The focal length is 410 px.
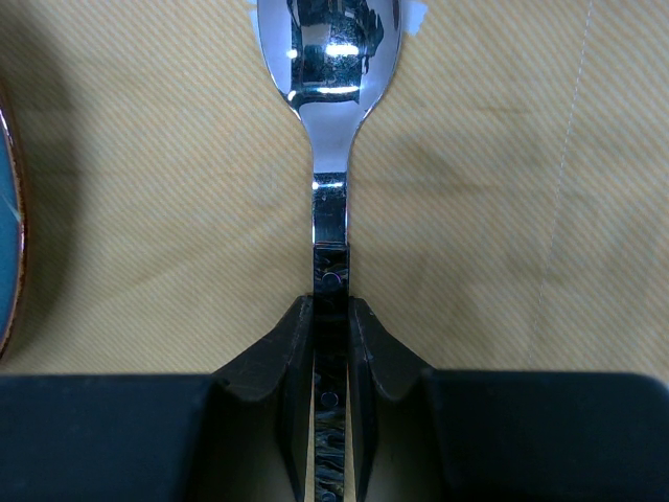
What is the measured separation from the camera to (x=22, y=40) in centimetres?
13.5

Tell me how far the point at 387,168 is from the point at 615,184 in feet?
0.234

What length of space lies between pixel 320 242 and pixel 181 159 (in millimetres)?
55

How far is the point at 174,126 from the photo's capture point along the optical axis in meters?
0.137

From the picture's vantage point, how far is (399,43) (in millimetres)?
118

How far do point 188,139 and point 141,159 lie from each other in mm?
19

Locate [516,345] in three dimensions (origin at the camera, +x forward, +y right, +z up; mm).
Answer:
(143, 65, -34)

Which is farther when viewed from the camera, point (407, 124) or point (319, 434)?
point (319, 434)

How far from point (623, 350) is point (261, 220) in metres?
0.132

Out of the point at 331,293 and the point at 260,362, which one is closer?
the point at 260,362

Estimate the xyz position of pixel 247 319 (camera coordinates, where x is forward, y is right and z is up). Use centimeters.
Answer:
(15.1, -3.1, -2.6)

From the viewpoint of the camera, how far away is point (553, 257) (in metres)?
0.135

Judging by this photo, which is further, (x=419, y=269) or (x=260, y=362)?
(x=419, y=269)

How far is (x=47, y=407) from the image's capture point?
0.032 m

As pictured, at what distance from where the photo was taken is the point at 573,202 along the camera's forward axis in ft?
0.426

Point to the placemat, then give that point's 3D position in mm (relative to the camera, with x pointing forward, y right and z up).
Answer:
(502, 209), at (133, 55, 13)

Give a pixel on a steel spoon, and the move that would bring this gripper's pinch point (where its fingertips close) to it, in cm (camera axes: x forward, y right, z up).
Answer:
(332, 63), offset (-3.0, 0.1, 7.5)

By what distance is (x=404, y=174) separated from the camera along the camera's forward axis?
13.3 centimetres

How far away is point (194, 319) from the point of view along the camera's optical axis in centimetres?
15.3
